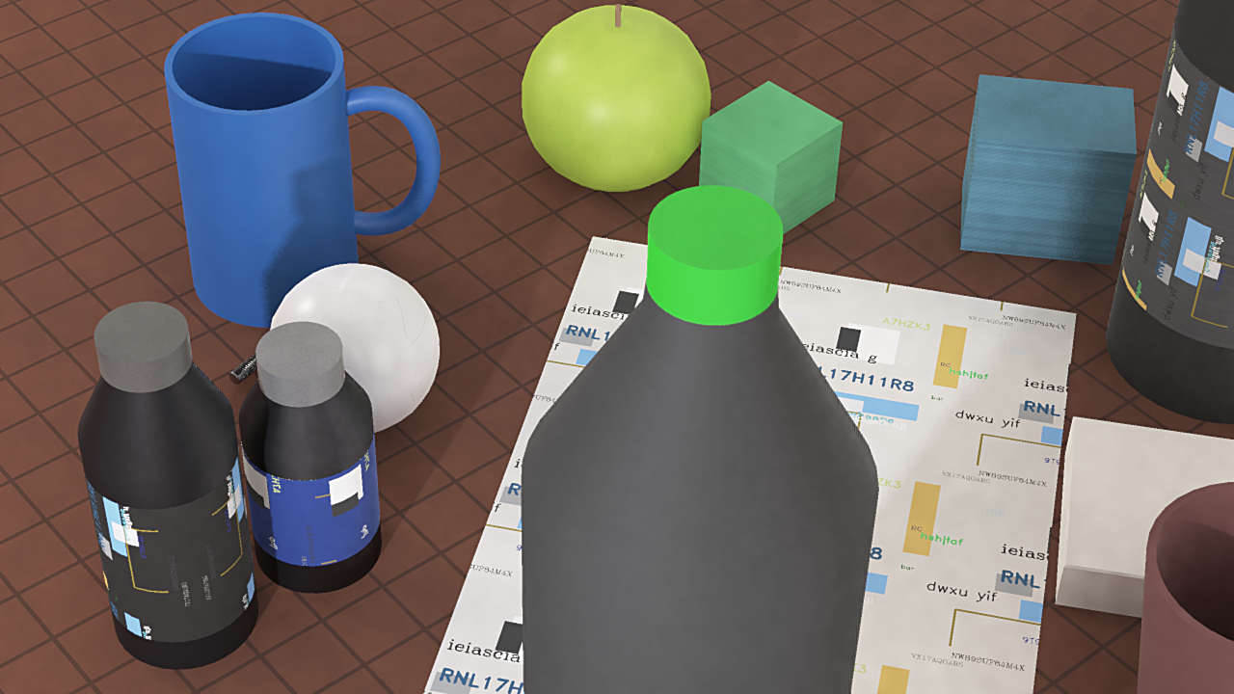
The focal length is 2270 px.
Question: Looking at this photo, is the bottle located at [309, 463] or the block located at [1048, 169] farther from where the picture was taken?
Answer: In terms of distance to the camera, between the bottle located at [309, 463] and the block located at [1048, 169] the larger belongs to the block.

Question: Tell me how far into the scene point [499, 354] sits, measured from the camera.
Answer: Point [499, 354] sits 93.4 cm from the camera.

Question: Depth to point [308, 182], please.
Answer: The distance from the camera to point [308, 182] is 90.1 cm.

Question: What distance is point [1134, 184] from the camera at?
Answer: Along the camera's viewing axis, point [1134, 184] is 102.7 cm out.

Question: In three-dimensional space, how far apart are the block located at [1048, 169] and point [308, 182]?
Answer: In the real scene, the block located at [1048, 169] and point [308, 182] are separated by 30.9 cm, point to point.

Question: Along the viewing direction, how far away is point [1194, 613]?
Answer: Measured from the camera, point [1194, 613] is 78.8 cm away.

Question: Camera-to-point [292, 70] range?
Answer: The depth of point [292, 70] is 93.6 cm.

